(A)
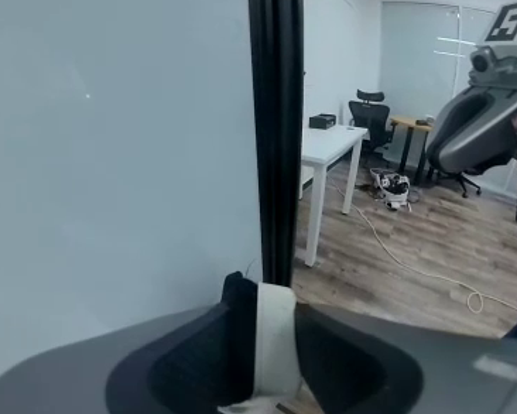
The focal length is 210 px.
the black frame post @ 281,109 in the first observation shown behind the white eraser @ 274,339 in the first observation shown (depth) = 0.032 m
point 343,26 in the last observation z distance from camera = 1.841 m
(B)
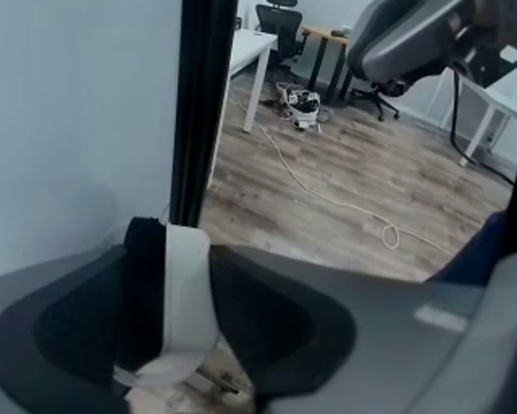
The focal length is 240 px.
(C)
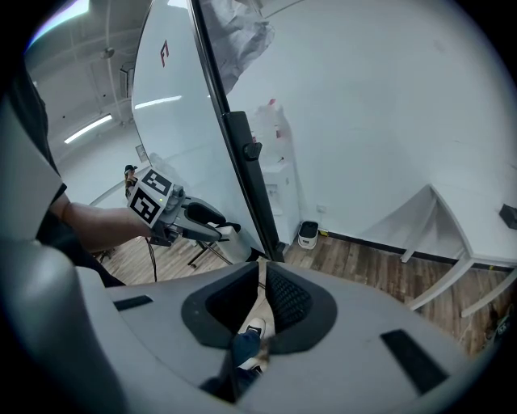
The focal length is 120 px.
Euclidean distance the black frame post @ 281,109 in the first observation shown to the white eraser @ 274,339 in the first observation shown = 0.136 m
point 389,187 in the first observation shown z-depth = 2.036 m
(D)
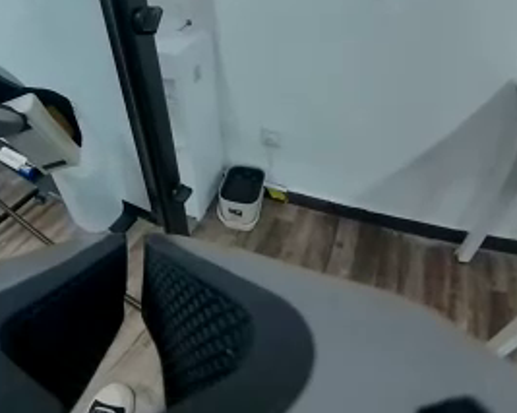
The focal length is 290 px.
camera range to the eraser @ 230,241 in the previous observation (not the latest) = 0.274 m
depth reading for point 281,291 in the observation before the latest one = 0.077 m
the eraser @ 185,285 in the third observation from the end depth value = 0.108 m
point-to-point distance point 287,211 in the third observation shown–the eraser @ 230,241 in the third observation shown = 0.879 m
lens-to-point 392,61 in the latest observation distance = 0.972 m
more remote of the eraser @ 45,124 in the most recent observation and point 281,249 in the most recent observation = point 281,249 in the most recent observation
